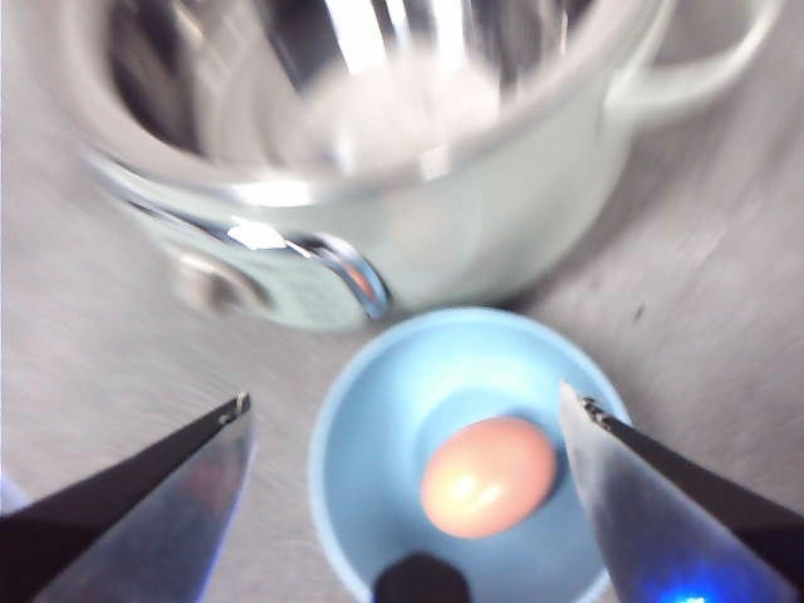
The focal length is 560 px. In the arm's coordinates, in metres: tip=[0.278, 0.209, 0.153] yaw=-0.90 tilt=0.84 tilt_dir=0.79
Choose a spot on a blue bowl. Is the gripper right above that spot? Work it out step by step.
Blue bowl: at (366, 415)
Where the gripper would land: (444, 479)
Gap right in the picture ≈ -0.033 m
Gap up in the picture ≈ 0.026 m
Picture right, in the arm's axes = (cos(yaw), sin(yaw)) = (cos(-0.90), sin(-0.90)) = (0.622, -0.783)
Picture up, in the arm's axes = (-sin(yaw), cos(yaw)) = (0.783, 0.622)
Move = gap right × picture right + gap up × picture up = -0.033 × (0.622, -0.783) + 0.026 × (0.783, 0.622) = (0.000, 0.042) m
Goal = tip + move = (0.278, 0.209) + (0.000, 0.042) = (0.278, 0.251) m
Length of the move = √(0.000² + 0.042²) = 0.042 m
Lined up (within 0.02 m)? 0.042 ≥ 0.02, so no
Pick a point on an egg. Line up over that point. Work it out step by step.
Egg: at (490, 476)
Where the gripper would land: (444, 479)
Gap right in the picture ≈ 0.018 m
Gap up in the picture ≈ 0.000 m
Picture right, in the arm's axes = (cos(yaw), sin(yaw)) = (cos(-0.90), sin(-0.90)) = (0.622, -0.783)
Picture up, in the arm's axes = (-sin(yaw), cos(yaw)) = (0.783, 0.622)
Move = gap right × picture right + gap up × picture up = 0.018 × (0.622, -0.783) + 0.000 × (0.783, 0.622) = (0.011, -0.014) m
Goal = tip + move = (0.278, 0.209) + (0.011, -0.014) = (0.289, 0.195) m
Length of the move = √(0.011² + (-0.014)²) = 0.018 m
Lined up to begin with (within 0.02 m)? 0.018 < 0.02, so yes
